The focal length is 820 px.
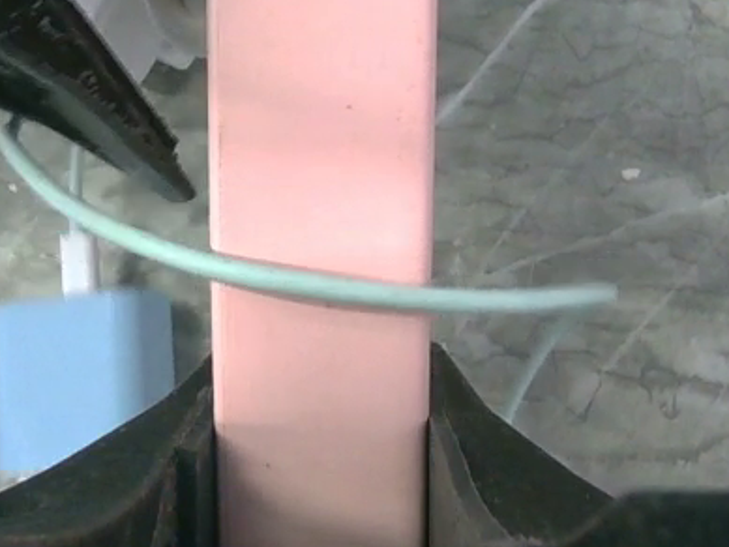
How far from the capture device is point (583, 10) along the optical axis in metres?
0.22

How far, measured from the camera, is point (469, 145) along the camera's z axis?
219 millimetres

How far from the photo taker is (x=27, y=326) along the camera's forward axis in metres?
0.20

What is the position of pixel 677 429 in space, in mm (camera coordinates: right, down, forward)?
(77, 38, 199)

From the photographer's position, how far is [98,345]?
0.20 m

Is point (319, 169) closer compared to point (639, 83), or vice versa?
point (319, 169)

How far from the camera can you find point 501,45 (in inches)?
8.73

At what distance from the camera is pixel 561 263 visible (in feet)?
0.69

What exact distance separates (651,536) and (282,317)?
6.6 centimetres

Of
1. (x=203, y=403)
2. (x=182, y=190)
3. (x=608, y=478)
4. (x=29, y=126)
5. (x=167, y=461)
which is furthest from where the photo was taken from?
(x=29, y=126)

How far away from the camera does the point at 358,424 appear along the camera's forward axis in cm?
10.2

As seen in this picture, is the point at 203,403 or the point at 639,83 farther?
the point at 639,83

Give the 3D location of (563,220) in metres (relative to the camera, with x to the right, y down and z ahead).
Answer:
(0.052, -0.014, 0.212)

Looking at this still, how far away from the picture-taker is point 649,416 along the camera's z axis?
0.20 m

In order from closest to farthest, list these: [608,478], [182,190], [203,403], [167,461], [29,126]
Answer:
[167,461]
[203,403]
[182,190]
[608,478]
[29,126]

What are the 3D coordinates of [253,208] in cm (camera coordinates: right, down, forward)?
(-1.3, -0.8, 9.7)

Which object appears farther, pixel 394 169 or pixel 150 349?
pixel 150 349

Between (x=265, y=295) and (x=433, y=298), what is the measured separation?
0.02m

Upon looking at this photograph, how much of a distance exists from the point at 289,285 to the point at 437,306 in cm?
1.8

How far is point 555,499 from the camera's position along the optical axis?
0.256ft

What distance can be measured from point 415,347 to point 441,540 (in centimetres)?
2.3

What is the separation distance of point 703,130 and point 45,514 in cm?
18.9

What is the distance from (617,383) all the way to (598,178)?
53mm
